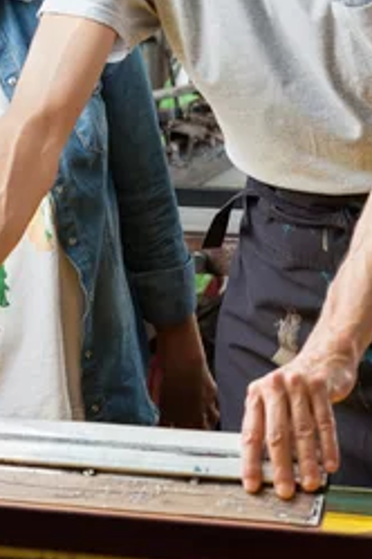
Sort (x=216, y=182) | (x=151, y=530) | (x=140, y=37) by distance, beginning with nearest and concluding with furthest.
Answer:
(x=151, y=530)
(x=140, y=37)
(x=216, y=182)

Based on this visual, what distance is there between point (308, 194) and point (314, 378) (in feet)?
2.20

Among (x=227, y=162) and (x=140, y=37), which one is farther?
(x=227, y=162)

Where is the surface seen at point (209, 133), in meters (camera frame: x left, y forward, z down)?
(-0.06, 4.41, -0.34)

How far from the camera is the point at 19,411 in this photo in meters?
2.31

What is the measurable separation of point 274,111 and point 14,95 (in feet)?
0.98

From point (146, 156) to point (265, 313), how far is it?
250mm

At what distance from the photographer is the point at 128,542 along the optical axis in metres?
1.47

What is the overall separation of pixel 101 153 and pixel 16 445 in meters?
0.75

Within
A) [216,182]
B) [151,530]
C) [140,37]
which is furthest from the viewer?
[216,182]

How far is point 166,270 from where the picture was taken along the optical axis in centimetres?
246

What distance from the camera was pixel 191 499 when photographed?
5.06 ft

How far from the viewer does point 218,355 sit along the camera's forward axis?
2.48m

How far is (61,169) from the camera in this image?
2288 millimetres

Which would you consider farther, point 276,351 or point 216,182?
point 216,182

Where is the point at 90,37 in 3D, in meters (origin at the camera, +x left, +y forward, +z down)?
(0.11, 2.09, -0.27)

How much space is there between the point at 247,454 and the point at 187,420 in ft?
3.34

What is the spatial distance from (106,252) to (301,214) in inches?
9.9

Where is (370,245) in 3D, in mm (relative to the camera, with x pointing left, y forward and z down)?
(-174, 1770, -32)

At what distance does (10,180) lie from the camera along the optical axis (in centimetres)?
200

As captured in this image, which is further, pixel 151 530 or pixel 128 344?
pixel 128 344

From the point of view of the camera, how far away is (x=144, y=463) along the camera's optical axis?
159 cm

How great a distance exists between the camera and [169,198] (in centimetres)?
243
